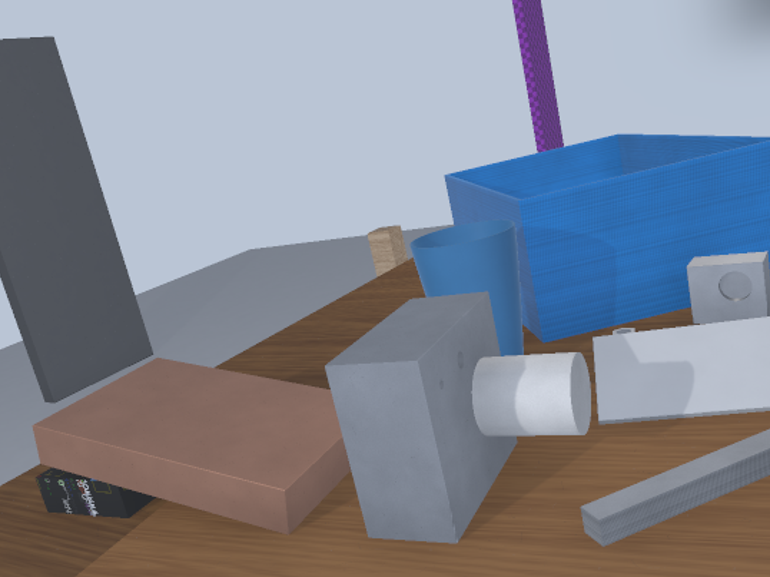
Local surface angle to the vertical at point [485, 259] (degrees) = 5
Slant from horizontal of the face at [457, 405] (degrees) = 90
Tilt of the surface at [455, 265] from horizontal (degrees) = 85
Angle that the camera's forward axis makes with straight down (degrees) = 77
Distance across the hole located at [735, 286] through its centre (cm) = 2.7
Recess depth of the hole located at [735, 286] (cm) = 0.6
